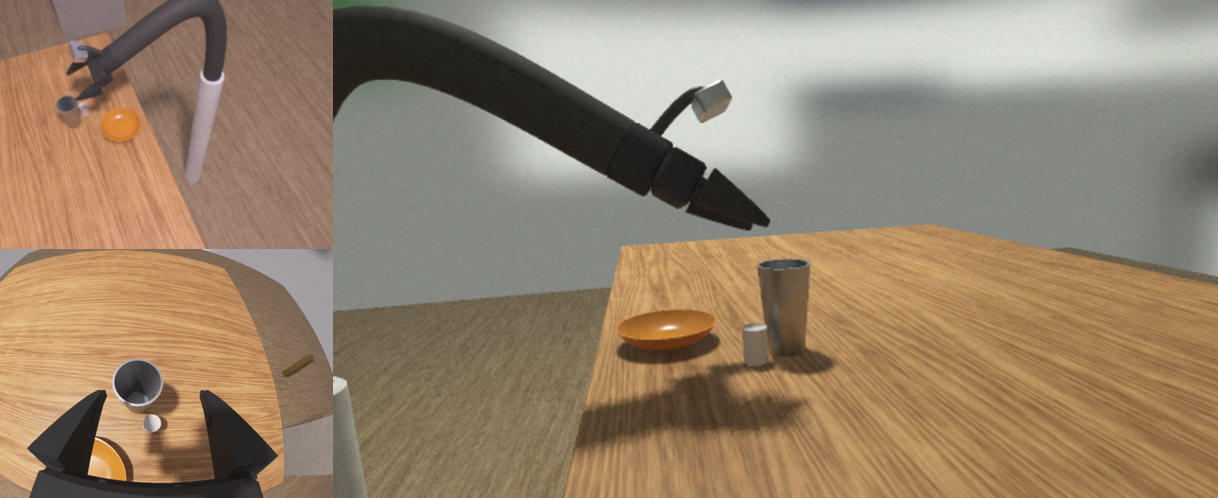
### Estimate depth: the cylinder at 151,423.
The cylinder at 151,423 lies at roughly 9.1 inches from the camera.

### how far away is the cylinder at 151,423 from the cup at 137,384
From the cup at 137,384 to the cylinder at 151,423 it is 2.9 inches.

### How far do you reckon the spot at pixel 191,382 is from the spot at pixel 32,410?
Measured point to point, the spot at pixel 191,382 and the spot at pixel 32,410 are 14.3 inches apart.

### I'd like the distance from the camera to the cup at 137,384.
In camera coordinates, the cup at 137,384 has a depth of 10.4 inches.

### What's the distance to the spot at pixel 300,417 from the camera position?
Relative to the camera, the spot at pixel 300,417 sits at a depth of 55.0 inches.

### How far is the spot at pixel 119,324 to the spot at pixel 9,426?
Taking depth into account, the spot at pixel 119,324 and the spot at pixel 9,426 are 14.9 inches apart.

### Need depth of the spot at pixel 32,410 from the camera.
The range from the camera to the spot at pixel 32,410 is 9.0 inches.

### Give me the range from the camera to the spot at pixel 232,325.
In this image, the depth of the spot at pixel 232,325 is roughly 17.2 inches.

